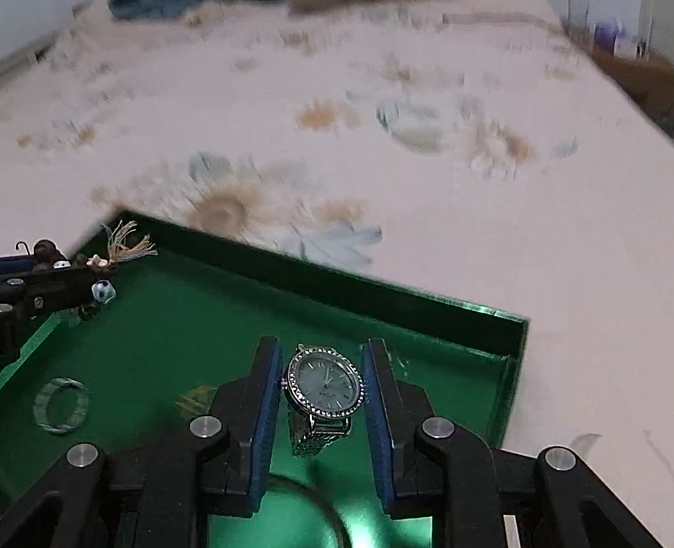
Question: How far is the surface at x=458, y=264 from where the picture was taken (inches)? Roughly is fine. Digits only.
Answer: 10

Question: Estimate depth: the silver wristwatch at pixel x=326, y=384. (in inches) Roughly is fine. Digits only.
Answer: 5

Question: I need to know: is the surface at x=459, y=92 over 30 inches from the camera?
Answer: No

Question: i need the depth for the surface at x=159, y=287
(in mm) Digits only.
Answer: 267

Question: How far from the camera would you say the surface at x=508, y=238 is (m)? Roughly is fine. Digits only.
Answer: 0.27

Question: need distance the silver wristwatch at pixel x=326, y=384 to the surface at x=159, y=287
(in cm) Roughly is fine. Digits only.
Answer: 19

